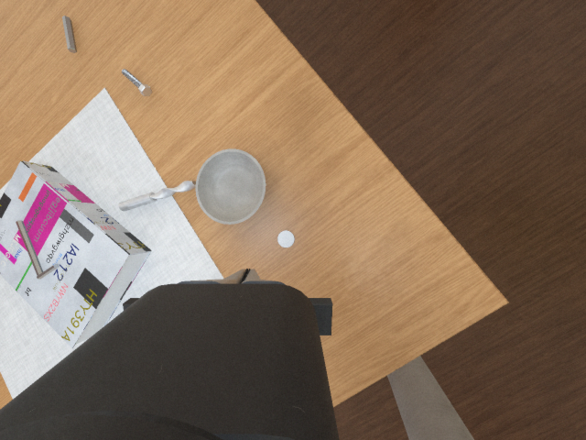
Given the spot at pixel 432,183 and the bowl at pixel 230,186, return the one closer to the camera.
The bowl at pixel 230,186
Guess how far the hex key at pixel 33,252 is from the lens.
About 28.0 centimeters
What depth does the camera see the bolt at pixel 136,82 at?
About 28.8 centimeters
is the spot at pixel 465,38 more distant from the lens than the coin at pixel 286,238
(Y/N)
Y
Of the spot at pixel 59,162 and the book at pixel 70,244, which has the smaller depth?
The book at pixel 70,244
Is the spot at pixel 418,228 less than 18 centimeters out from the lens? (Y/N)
N
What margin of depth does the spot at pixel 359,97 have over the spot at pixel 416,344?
About 88.9 centimeters
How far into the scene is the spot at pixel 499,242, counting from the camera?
About 99.4 centimeters
